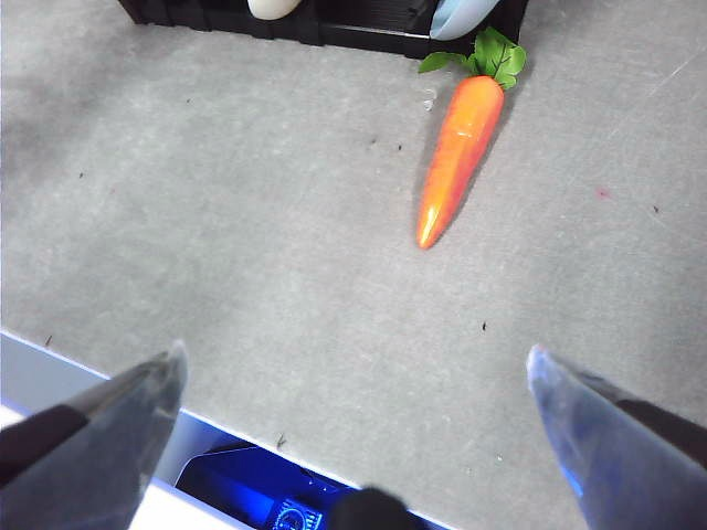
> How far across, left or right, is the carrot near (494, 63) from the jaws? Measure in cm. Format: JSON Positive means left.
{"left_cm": -10.5}
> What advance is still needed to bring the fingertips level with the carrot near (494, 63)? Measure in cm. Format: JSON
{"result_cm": 30.8}
